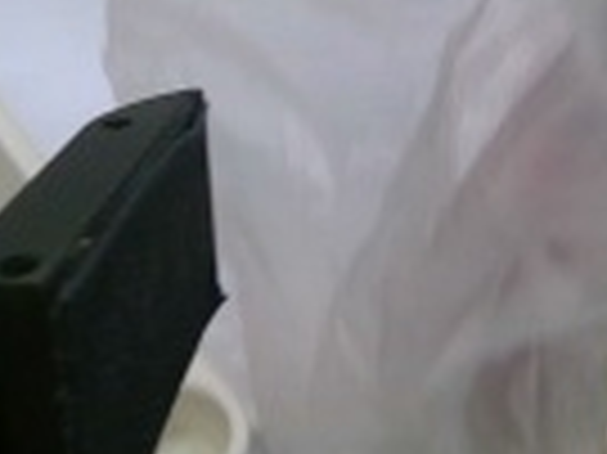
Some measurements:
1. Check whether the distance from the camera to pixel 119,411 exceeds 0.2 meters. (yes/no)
no
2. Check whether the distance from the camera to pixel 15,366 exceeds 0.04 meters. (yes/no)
yes
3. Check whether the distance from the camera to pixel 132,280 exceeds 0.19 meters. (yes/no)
no
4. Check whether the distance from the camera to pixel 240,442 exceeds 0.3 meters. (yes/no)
no
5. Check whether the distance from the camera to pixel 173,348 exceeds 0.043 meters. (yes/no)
yes
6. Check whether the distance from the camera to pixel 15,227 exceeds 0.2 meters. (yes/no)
no
